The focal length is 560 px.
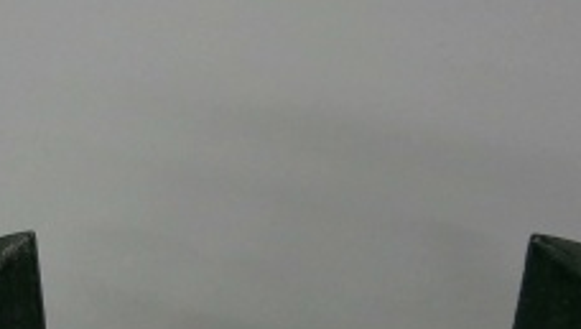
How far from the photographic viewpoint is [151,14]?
0.191m

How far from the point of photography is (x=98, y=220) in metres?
0.138

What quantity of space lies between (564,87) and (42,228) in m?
0.154

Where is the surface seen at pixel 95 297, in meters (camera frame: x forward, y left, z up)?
(0.124, 0.046, -0.031)

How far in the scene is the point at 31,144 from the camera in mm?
153

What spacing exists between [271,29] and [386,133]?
0.056m

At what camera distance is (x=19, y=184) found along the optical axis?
0.471ft

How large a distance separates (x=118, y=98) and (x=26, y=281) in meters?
0.094

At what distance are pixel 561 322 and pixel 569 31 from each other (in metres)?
0.134

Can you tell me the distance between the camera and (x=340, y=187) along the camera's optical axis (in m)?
0.148

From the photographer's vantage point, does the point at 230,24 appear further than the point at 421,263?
Yes

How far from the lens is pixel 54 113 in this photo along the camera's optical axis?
16.1cm

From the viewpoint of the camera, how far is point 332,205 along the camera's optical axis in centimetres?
14.5

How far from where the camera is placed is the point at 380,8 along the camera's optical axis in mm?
196

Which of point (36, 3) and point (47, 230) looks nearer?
point (47, 230)

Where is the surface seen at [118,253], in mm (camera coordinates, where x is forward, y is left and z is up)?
(132, 43, -22)

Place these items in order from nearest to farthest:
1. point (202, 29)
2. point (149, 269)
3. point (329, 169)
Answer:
point (149, 269) → point (329, 169) → point (202, 29)

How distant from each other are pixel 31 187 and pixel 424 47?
0.126m

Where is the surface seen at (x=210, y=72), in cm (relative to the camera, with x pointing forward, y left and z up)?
(17.4, 2.5, 2.8)

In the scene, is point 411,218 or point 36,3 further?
point 36,3

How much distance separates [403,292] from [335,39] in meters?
0.089

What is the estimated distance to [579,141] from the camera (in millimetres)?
162

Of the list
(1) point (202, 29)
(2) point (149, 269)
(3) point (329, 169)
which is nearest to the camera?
(2) point (149, 269)
